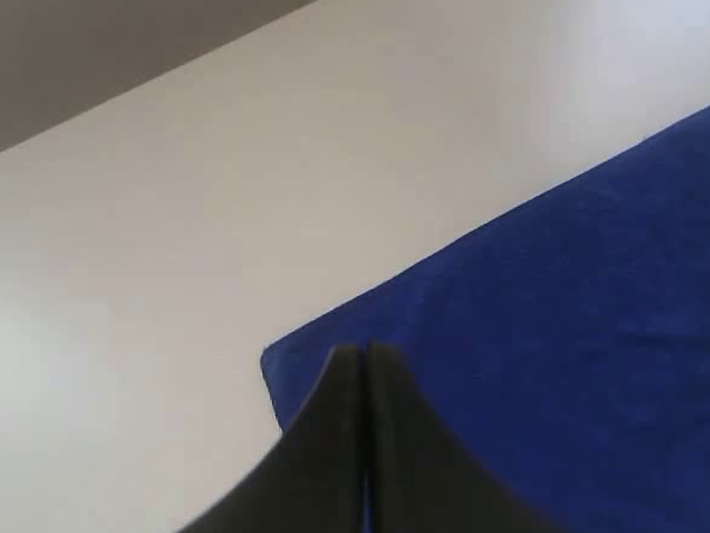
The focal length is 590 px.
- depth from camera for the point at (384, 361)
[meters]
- 0.109 meters
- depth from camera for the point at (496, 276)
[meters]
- 0.411 meters
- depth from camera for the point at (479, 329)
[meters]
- 0.394 meters
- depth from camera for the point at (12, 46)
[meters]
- 0.502 meters
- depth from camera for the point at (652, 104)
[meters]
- 0.467 meters
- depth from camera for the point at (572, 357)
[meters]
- 0.377 meters
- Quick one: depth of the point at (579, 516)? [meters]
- 0.339 meters
